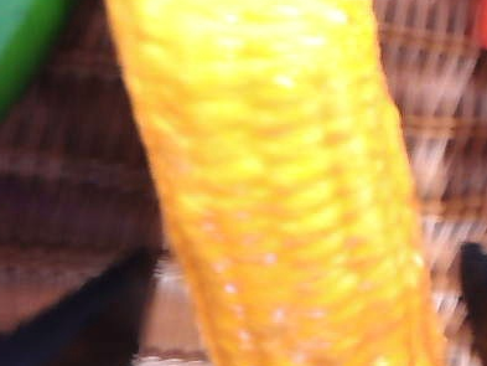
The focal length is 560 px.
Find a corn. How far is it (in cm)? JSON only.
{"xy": [274, 175], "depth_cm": 9.8}
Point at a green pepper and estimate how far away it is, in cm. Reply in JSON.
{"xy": [1, 13], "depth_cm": 10.4}
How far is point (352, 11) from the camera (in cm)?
10.2
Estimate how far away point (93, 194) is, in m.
0.14
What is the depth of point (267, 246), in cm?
10.1
